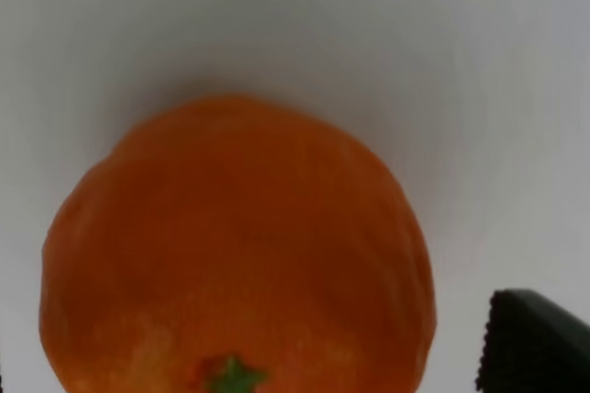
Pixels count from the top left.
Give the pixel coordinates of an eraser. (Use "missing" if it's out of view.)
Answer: missing
What's the forward offset of the orange seen at column 236, row 256 from the fingertips along the tool axis? Use a full sentence. (Use "missing" if it's out of view.)
Answer: To be level with the orange seen at column 236, row 256, the gripper must still advance 0.5 cm.
